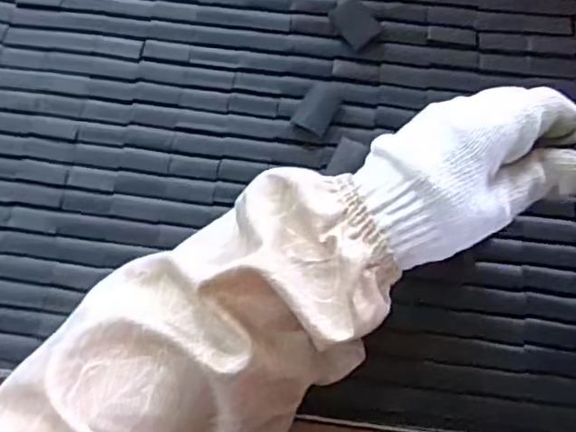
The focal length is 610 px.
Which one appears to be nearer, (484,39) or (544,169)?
(544,169)

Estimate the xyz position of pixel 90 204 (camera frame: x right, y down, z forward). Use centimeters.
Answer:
(-12.3, -0.9, 38.2)

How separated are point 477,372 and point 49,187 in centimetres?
28.4

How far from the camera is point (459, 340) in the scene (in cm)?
36.9

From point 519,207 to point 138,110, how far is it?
239 mm

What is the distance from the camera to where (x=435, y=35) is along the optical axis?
389 mm

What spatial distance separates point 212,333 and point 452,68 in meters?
0.23

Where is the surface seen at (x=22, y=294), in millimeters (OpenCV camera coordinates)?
(-160, 45, 377)

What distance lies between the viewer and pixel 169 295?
1.058 ft

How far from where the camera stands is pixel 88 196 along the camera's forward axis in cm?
38.3

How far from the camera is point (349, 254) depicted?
10.91 inches

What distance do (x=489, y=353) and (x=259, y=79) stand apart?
218 mm

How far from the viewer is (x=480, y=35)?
38.8 centimetres

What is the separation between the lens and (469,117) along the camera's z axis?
0.968 ft

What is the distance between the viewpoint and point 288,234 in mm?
302

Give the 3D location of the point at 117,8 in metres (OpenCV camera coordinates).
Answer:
(-0.115, -0.141, 0.399)

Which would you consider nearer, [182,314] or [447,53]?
[182,314]

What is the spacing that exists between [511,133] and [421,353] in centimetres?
15.1

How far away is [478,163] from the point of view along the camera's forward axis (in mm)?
283

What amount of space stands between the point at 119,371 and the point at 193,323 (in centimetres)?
4.1
